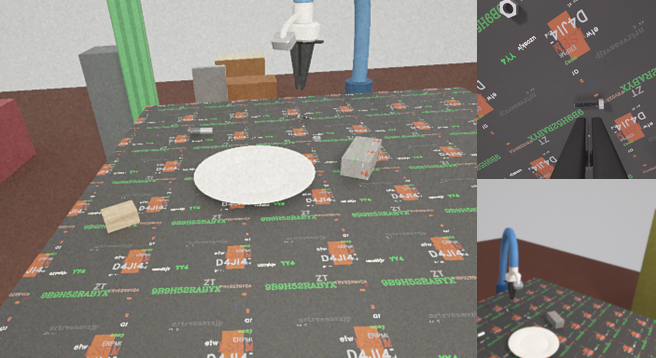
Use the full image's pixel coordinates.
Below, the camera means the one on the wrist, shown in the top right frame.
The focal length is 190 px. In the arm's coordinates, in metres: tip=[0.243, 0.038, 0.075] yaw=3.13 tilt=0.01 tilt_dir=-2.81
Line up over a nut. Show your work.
Nut: pixel (504, 10)
Spot straight below the gripper: (587, 76)
Offset right in the picture ≈ -0.085 m
Offset up in the picture ≈ 0.076 m
Picture right, in the arm's axes = (cos(yaw), sin(yaw)) = (cos(3.13), sin(3.13)) = (-1.000, 0.012)
Picture up, in the arm's axes = (-sin(yaw), cos(yaw)) = (-0.012, -1.000)
Move = offset right × picture right + offset up × picture up = -0.085 × (-1.000, 0.012) + 0.076 × (-0.012, -1.000) = (0.084, -0.077) m
Target = tip + move = (0.243, 0.038) + (0.084, -0.077) = (0.327, -0.039) m
Distance to move = √(0.084² + (-0.077)²) = 0.114 m
Lined up already (within 0.02 m)? 0.114 ≥ 0.02, so no
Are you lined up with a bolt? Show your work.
Bolt: pixel (591, 104)
Spot straight below the gripper: (587, 76)
Offset right in the picture ≈ 0.005 m
Offset up in the picture ≈ -0.036 m
Picture right, in the arm's axes = (cos(yaw), sin(yaw)) = (cos(3.13), sin(3.13)) = (-1.000, 0.012)
Picture up, in the arm's axes = (-sin(yaw), cos(yaw)) = (-0.012, -1.000)
Move = offset right × picture right + offset up × picture up = 0.005 × (-1.000, 0.012) + (-0.036) × (-0.012, -1.000) = (-0.005, 0.036) m
Target = tip + move = (0.243, 0.038) + (-0.005, 0.036) = (0.238, 0.074) m
Distance to move = √((-0.005)² + 0.036²) = 0.036 m
Lined up (within 0.02 m)? 0.036 ≥ 0.02, so no
